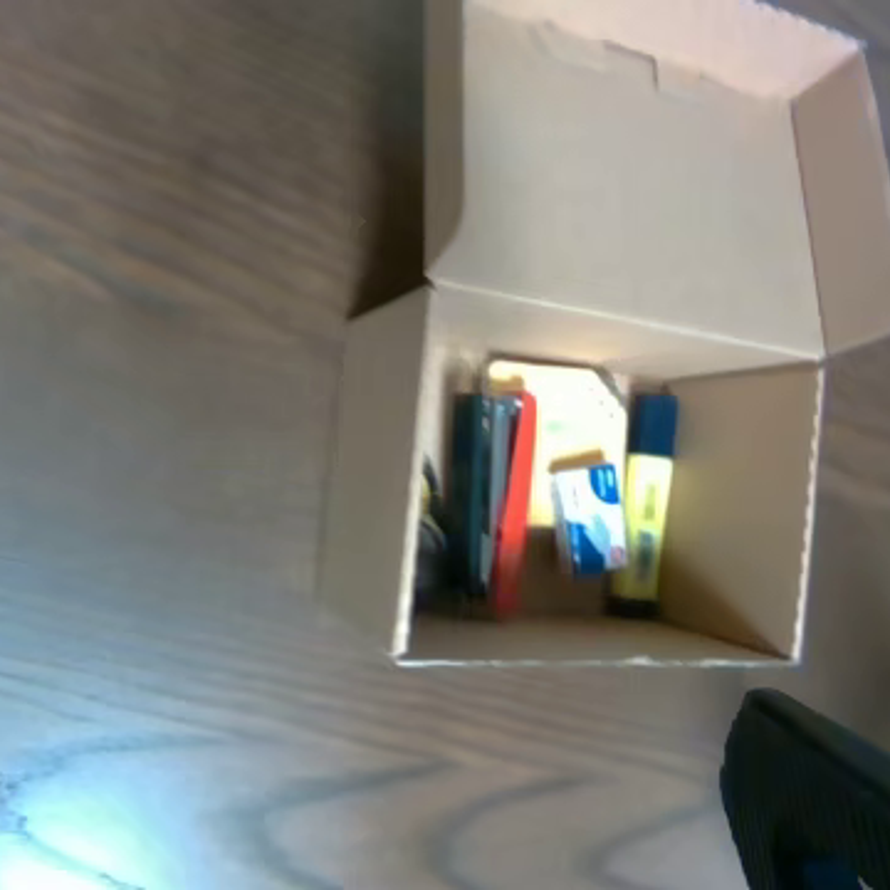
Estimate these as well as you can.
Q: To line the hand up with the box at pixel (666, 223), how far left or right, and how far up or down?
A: right by 13.1 cm / up by 0.9 cm
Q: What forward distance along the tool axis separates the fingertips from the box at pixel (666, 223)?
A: around 26.9 cm
